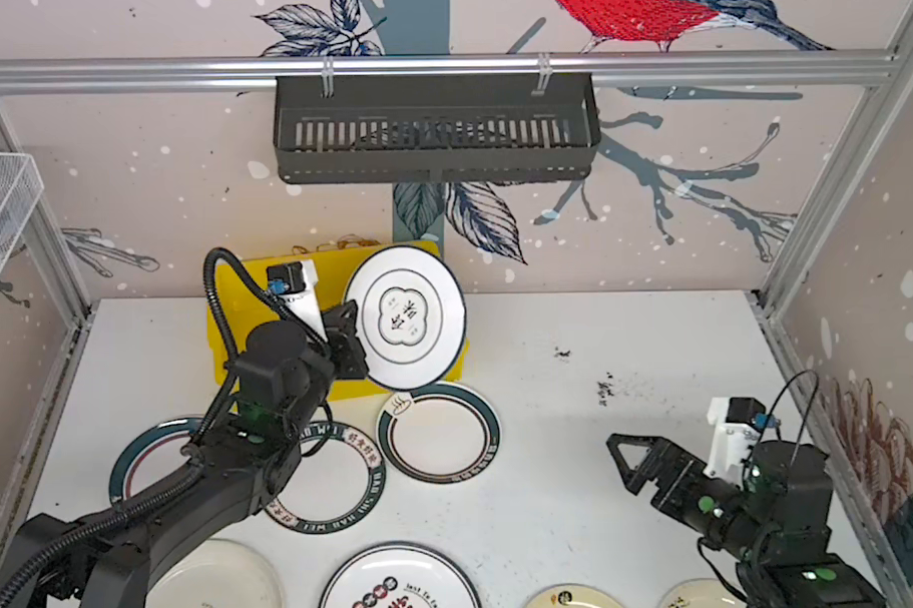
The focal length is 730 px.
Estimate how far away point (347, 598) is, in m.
0.884
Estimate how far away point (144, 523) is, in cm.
52.3
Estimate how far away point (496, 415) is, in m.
1.073
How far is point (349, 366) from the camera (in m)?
0.793
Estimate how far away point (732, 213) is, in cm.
117.7
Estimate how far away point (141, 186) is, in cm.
112.5
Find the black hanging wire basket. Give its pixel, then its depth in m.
(542, 125), 0.979 m
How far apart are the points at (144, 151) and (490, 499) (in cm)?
71.5
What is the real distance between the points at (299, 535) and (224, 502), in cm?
35.6
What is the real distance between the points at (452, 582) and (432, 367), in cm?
27.0
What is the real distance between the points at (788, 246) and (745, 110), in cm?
28.8
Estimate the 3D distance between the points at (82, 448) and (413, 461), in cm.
47.9
